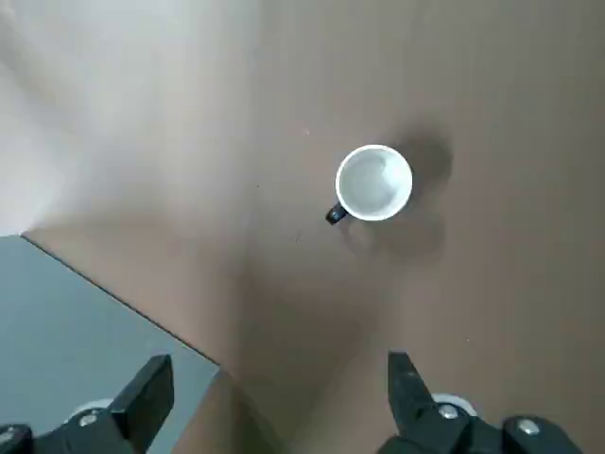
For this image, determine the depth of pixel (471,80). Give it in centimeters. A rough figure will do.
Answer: 51 cm
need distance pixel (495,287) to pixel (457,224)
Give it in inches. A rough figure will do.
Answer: 4 in
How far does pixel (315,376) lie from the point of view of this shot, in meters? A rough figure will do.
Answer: 0.59 m
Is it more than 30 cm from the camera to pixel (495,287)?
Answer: yes
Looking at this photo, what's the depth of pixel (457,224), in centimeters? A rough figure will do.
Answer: 54 cm
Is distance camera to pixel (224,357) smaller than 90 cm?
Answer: yes
